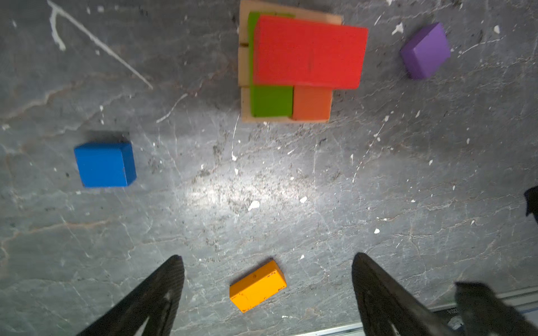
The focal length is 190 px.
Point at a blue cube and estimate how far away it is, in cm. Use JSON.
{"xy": [105, 161], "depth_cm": 13.8}
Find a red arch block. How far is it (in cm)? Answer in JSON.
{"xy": [305, 53], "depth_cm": 9.8}
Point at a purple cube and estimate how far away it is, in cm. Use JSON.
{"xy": [424, 53], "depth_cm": 16.0}
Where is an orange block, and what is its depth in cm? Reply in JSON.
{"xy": [312, 99], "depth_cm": 13.8}
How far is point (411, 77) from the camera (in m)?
0.180
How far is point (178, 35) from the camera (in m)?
0.135
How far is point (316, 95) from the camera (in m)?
0.138
